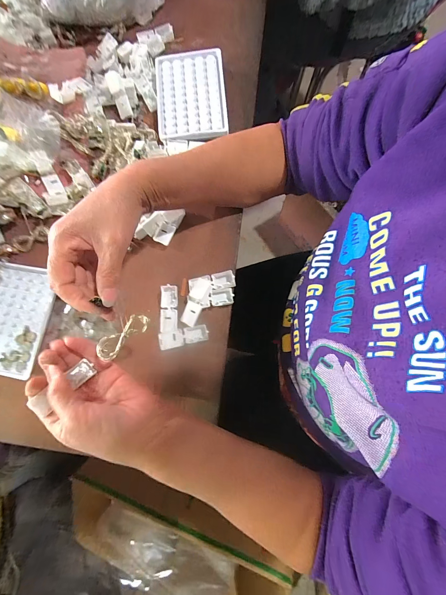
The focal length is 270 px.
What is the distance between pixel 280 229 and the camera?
1.093 m

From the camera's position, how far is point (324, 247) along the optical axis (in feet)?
0.957

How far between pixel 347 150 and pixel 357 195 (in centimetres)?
4.3

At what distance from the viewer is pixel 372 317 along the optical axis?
0.224 meters

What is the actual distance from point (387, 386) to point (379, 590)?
5.51 inches

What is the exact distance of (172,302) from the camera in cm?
32.0

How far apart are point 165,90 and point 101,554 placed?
0.956 meters

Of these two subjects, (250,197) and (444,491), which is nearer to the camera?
(444,491)

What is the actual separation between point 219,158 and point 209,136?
0.113 metres

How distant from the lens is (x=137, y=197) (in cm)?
24.1

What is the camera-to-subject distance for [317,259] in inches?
11.45

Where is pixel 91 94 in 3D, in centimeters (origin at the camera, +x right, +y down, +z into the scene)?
(-18.6, -28.7, 37.9)

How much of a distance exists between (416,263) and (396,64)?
0.160 metres

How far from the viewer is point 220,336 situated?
12.47 inches

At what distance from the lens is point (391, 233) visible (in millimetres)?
213

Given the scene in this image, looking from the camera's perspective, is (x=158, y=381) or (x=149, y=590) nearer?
(x=158, y=381)

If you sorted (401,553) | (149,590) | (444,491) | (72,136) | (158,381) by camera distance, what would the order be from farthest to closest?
(149,590)
(72,136)
(158,381)
(401,553)
(444,491)

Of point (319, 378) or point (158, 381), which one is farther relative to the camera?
point (158, 381)

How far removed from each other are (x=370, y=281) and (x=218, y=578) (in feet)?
2.690

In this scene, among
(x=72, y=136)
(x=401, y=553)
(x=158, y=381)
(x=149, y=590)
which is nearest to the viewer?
(x=401, y=553)

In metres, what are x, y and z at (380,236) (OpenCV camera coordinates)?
(0.131, -0.050, 0.223)

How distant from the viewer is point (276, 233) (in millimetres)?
1100

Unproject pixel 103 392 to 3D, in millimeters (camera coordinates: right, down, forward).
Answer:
(-113, 90, 254)
